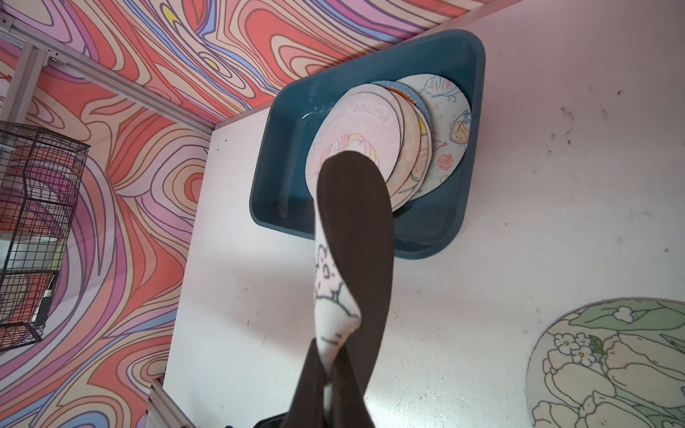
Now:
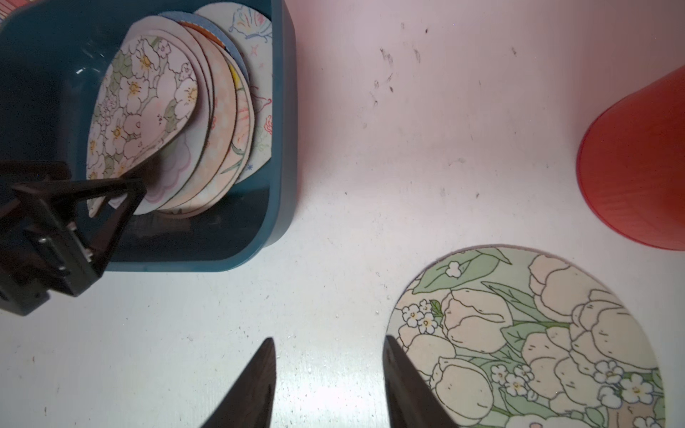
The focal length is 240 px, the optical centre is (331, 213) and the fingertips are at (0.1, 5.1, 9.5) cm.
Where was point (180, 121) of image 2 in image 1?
[377, 151]
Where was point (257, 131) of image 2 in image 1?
[431, 165]
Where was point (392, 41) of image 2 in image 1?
[577, 101]
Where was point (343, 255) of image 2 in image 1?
[496, 274]
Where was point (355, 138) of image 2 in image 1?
[522, 180]
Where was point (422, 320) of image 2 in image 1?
[577, 351]
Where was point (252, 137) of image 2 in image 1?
[427, 169]
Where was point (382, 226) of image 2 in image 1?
[542, 258]
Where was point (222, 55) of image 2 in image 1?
[413, 109]
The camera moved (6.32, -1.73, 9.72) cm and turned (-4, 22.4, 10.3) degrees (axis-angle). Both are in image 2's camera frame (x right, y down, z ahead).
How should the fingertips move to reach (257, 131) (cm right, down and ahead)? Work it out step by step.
Match in image 1: (431, 165)
Lens distortion: small
With the camera's turn undone = (431, 165) rotated by (4, -22.4, -10.3) degrees = (322, 143)
Shift in x = 322 - 257 = 65 px
Pixels from centre = 322 - 331 = -9 px
Depth = (focal length * move right - pixels from centre * move ahead) / shift = (240 * 6.32 - (-9) * 9.72) / 65 = (1516.8 - (-87.48)) / 65 = 1604.28 / 65 = 24.7 cm
Right of the camera ~ -7.6 cm
Down from the camera ~ -7.9 cm
From the fingertips = (right, down, depth) - fingertips = (-7.6, -7.9, 24.7) - (0.1, 5.1, 9.5) = (-7.7, -13.0, 15.2) cm
Would closing now pinch that exact spot? no
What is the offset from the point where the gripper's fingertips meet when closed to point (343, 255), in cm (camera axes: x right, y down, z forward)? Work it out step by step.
Match in image 1: (496, 274)
Lens distortion: small
With the camera's turn undone = (496, 274) rotated by (4, -22.4, -10.3) degrees = (387, 230)
Shift in x = 387 - 343 = 44 px
Pixels from centre = 387 - 331 = 56 px
Depth = (focal length * move right - pixels from centre * move ahead) / shift = (240 * 6.32 - 56 * 9.72) / 44 = (1516.8 - 544.32) / 44 = 972.48 / 44 = 22.1 cm
Right of the camera ~ 1.1 cm
Down from the camera ~ 3.6 cm
From the fingertips = (right, down, depth) - fingertips = (1.1, 3.6, 22.1) - (0.1, 5.1, 9.5) = (1.0, -1.5, 12.6) cm
Would closing now pinch that exact spot? no
